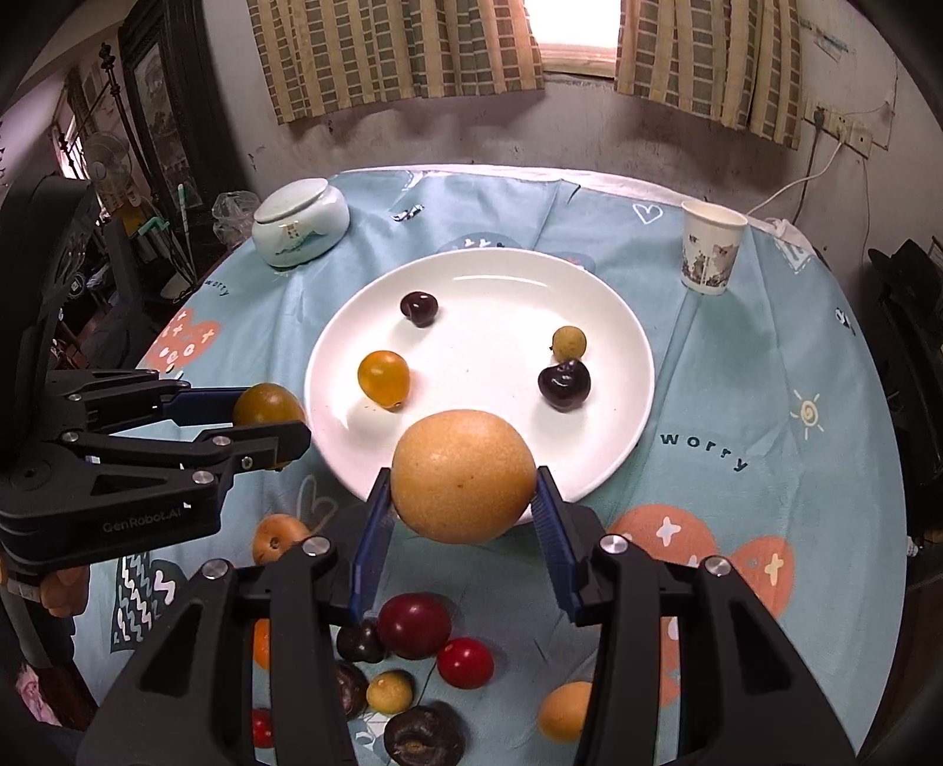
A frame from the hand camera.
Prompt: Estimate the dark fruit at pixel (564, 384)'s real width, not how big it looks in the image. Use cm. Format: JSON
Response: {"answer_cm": 3.4}

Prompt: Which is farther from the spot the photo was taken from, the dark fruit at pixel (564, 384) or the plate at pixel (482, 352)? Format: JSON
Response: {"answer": "plate"}

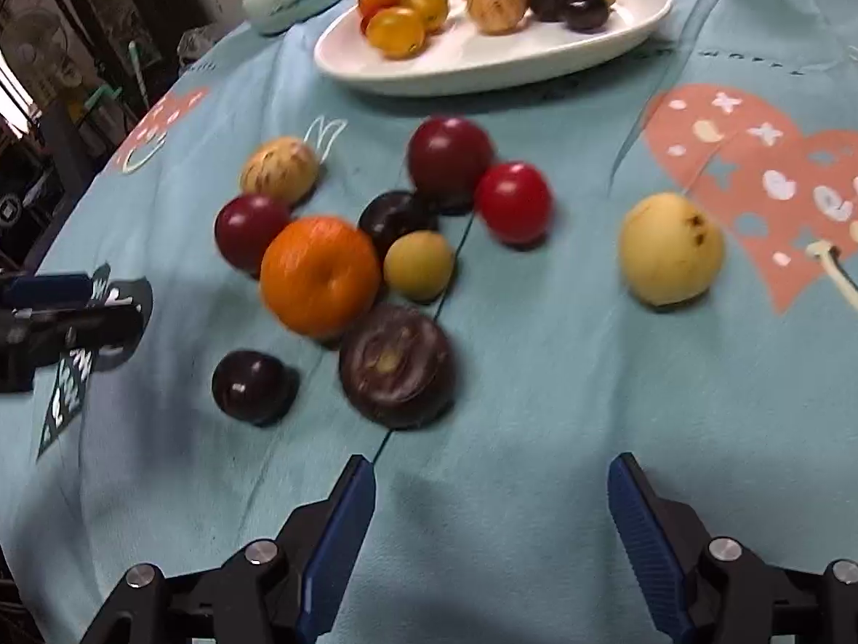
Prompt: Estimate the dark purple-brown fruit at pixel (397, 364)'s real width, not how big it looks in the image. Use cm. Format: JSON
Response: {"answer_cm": 4.2}

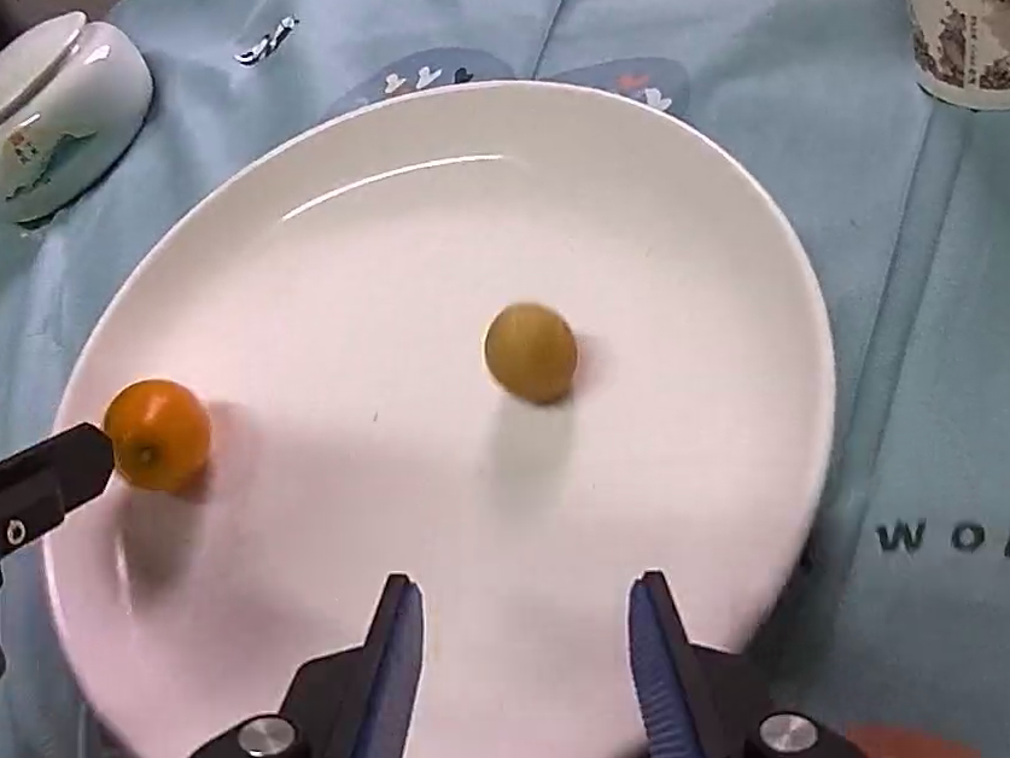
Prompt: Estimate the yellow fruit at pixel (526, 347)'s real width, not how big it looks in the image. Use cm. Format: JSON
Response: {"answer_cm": 2.6}

